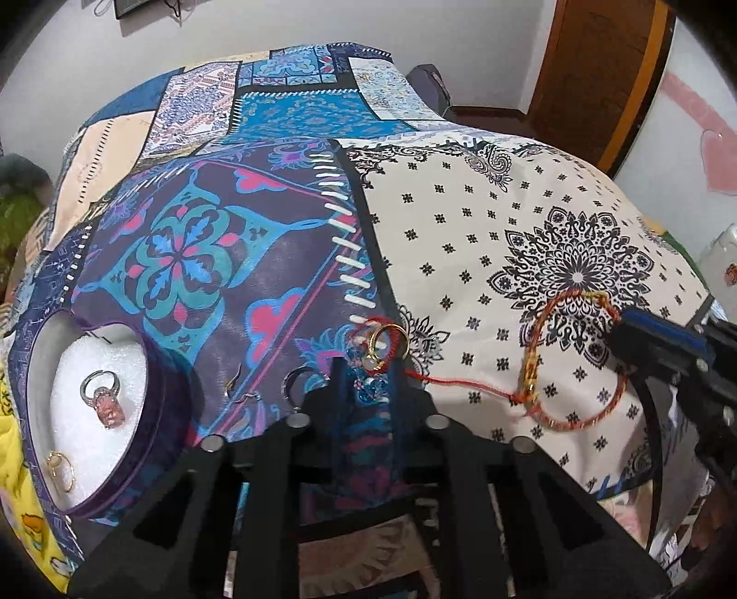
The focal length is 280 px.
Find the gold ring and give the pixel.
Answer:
(382, 343)

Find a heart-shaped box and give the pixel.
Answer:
[137, 414]

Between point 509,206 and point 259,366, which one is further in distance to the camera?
point 509,206

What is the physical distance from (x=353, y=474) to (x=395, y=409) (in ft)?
0.12

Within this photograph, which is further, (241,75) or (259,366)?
(241,75)

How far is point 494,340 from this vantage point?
131mm

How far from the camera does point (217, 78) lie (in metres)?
0.37

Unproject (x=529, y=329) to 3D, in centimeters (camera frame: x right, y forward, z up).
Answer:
(8.0, 12.5, -1.6)

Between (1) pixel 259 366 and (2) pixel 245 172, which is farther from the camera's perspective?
(2) pixel 245 172

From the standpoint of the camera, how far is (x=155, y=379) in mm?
78

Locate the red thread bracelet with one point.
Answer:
(575, 360)

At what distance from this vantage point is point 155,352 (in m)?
0.09

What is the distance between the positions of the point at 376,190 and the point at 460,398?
0.392 ft

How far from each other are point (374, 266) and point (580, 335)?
0.11m

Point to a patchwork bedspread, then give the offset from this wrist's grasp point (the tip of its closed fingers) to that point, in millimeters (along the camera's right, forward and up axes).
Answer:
[460, 194], offset (58, 36, 101)

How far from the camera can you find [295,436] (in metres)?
0.07

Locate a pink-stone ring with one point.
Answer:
[104,401]

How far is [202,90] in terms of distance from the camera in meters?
0.36

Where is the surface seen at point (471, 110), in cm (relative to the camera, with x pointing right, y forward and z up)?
(65.7, 146.2, 120.9)

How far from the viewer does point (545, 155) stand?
17.9 cm

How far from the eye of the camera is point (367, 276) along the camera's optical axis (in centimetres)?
14.0

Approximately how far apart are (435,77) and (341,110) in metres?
1.11
